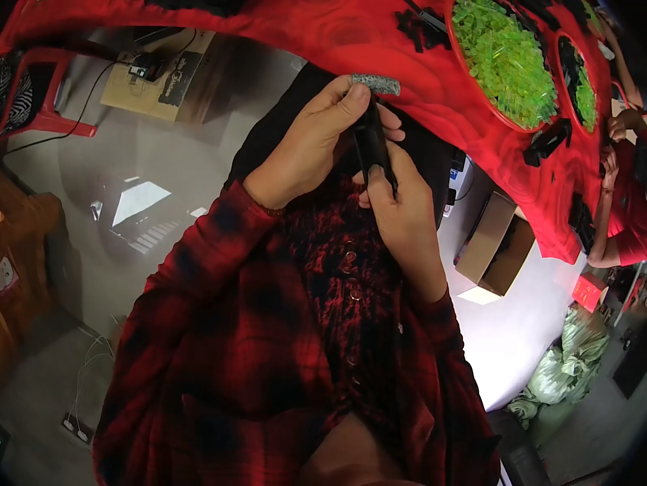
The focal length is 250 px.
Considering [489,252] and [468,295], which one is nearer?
[489,252]

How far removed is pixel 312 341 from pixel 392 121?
0.699 ft

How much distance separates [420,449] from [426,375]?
71 mm

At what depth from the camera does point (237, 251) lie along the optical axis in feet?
0.81

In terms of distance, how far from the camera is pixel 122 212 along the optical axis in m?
1.29

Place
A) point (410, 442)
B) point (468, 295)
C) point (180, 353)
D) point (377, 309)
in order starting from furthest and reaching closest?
point (468, 295), point (377, 309), point (180, 353), point (410, 442)

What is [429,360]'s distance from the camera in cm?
20.4

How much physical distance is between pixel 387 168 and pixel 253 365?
0.21m

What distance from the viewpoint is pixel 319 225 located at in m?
0.29

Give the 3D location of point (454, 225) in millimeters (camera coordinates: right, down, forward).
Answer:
(564, -73, 966)

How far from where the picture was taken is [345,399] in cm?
16.1

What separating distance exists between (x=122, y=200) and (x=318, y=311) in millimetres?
1734

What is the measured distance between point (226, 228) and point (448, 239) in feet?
3.20

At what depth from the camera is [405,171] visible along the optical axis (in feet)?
0.73

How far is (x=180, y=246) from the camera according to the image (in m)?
0.25

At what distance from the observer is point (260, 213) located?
234 mm

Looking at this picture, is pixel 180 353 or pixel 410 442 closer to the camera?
pixel 410 442

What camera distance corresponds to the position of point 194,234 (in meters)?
0.24

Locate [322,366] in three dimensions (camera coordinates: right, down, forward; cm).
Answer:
(0.0, 9.2, 16.9)

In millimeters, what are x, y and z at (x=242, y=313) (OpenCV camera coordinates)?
(-62, 55, 181)

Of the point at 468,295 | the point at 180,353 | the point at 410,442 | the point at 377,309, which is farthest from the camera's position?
the point at 468,295

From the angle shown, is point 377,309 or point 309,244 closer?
point 377,309

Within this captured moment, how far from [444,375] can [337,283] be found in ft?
0.51
